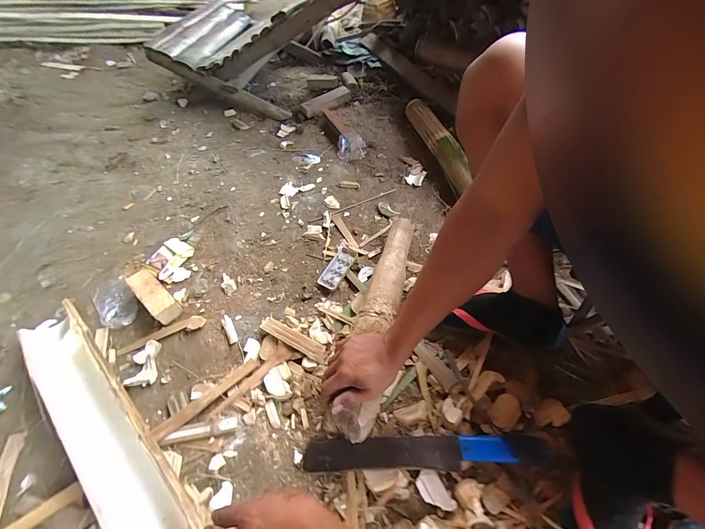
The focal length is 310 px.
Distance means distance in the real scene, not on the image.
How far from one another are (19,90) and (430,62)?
1.54 metres

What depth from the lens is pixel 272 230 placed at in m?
0.76

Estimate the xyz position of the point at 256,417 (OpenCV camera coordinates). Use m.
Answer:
(-0.165, 0.262, 0.527)

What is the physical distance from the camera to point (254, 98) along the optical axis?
106.8cm

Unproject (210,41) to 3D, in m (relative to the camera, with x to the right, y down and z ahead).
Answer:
(-0.563, -0.887, 1.224)

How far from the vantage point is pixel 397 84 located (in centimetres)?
117.5

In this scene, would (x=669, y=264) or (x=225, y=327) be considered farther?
(x=225, y=327)

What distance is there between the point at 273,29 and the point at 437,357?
0.98 metres

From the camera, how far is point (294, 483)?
1.580 feet

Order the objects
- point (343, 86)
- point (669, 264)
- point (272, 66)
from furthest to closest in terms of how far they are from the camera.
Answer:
1. point (272, 66)
2. point (343, 86)
3. point (669, 264)

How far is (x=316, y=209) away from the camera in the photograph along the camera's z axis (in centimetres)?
81.2

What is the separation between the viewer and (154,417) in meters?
0.54

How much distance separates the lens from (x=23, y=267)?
705 millimetres

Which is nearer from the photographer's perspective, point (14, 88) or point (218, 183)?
point (218, 183)

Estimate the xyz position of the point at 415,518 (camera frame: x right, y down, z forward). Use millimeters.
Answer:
(89, 361, 437)

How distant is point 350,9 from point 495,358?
5.710 feet

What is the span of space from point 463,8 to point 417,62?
7.44 inches

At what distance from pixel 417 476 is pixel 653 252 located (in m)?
0.41

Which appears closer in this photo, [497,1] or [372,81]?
[497,1]

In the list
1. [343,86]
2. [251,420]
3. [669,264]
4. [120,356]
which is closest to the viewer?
[669,264]

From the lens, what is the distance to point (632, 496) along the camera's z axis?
38.1 centimetres

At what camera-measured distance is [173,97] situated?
47.76 inches

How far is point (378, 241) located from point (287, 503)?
1.765 ft
